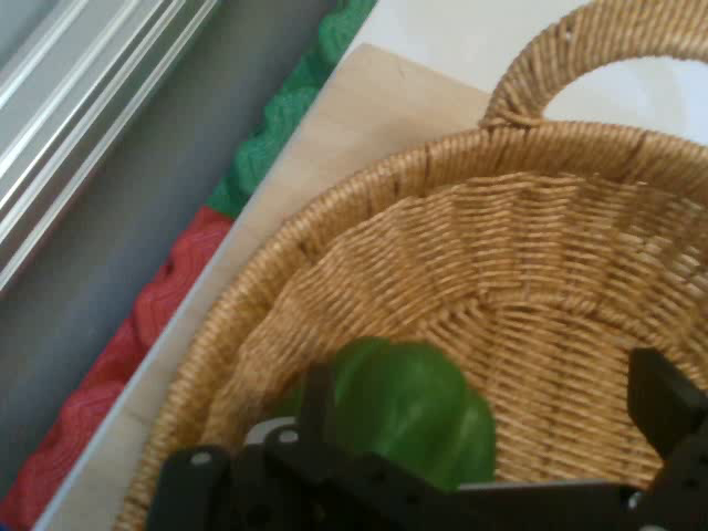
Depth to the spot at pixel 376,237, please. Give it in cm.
Approx. 25.7 centimeters.
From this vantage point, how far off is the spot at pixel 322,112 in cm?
Approx. 32.5 centimeters.
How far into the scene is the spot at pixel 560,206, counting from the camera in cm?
Approx. 26.8 centimeters.
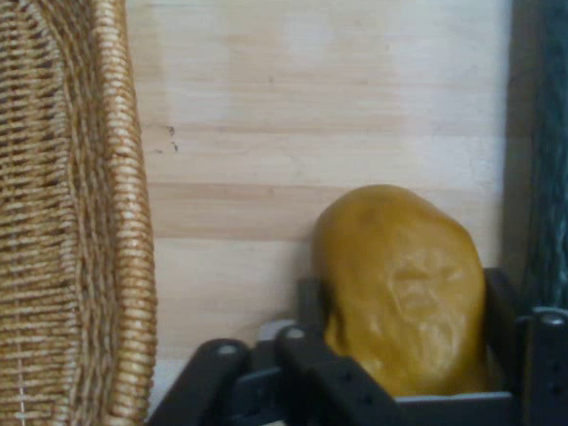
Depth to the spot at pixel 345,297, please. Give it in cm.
Approx. 16.2 centimeters.
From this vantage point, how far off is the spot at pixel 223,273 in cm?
Approx. 23.7 centimeters.
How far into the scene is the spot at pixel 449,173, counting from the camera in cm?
Approx. 24.3 centimeters.
